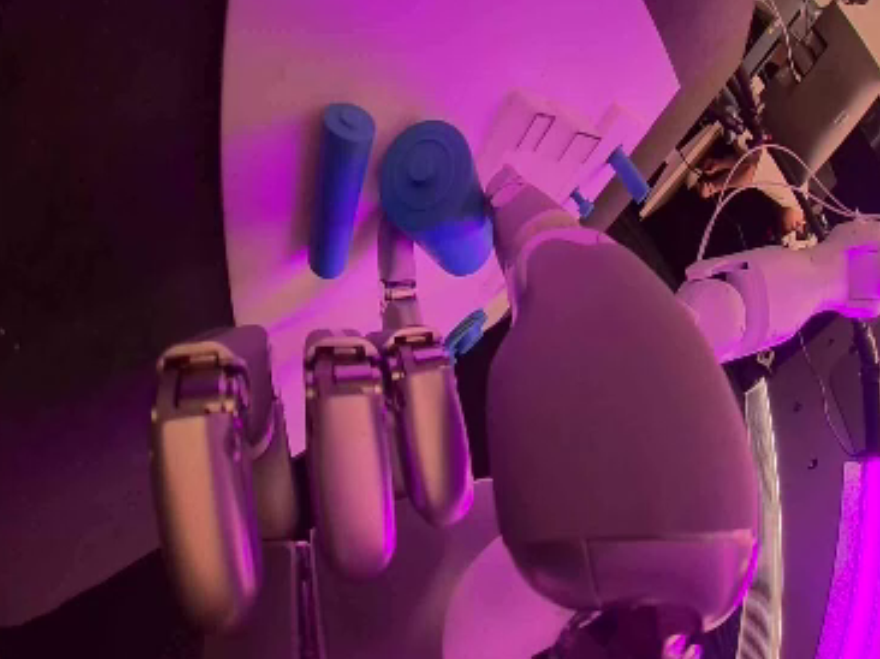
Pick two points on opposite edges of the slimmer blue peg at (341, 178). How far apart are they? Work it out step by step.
Actual size ≈ 4.9 cm
Edges: (330, 278), (350, 104)
Apparent size = √((350 - 330)² + (278 - 104)²) = 175 px
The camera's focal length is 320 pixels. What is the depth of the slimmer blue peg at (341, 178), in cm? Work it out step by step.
Depth = focal length · actual size / apparent size = 320 · 4.9 / 175 = 9.0 cm
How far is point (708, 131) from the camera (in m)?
1.310
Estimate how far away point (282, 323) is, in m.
0.134
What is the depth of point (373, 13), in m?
0.068
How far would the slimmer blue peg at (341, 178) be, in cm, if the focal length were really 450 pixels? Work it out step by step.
Depth = focal length · actual size / apparent size = 450 · 4.9 / 175 = 12.6 cm
